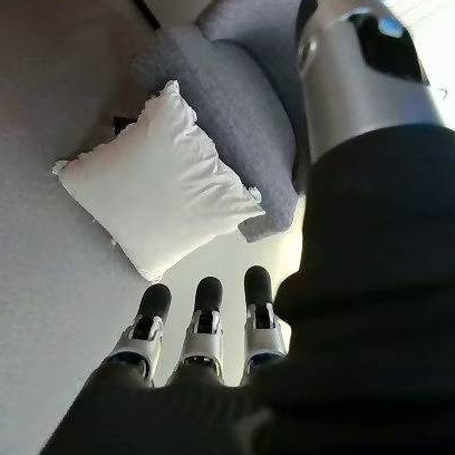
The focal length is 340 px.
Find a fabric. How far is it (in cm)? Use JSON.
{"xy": [157, 186], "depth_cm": 77.6}
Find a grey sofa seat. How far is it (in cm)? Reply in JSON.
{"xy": [231, 59], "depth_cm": 101.1}
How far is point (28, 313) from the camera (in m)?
0.68
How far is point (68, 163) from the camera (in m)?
0.84
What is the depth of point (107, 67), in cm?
113.0
